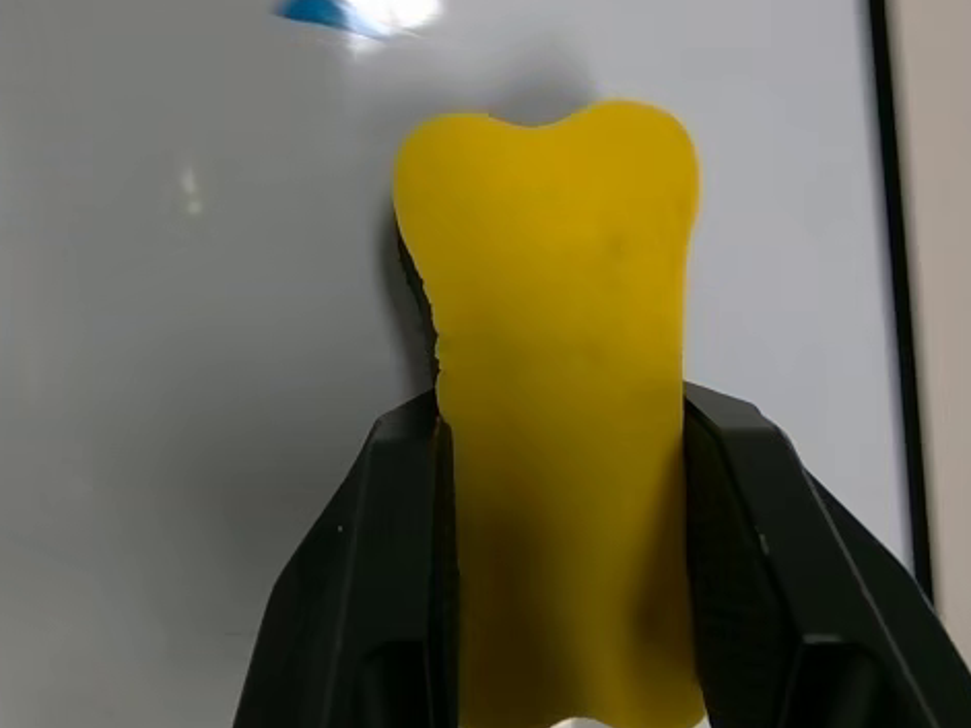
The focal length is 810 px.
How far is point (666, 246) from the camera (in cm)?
8.6
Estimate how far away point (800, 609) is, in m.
0.063
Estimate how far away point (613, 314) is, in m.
0.085
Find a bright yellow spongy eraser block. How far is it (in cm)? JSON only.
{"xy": [545, 236], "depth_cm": 8.5}
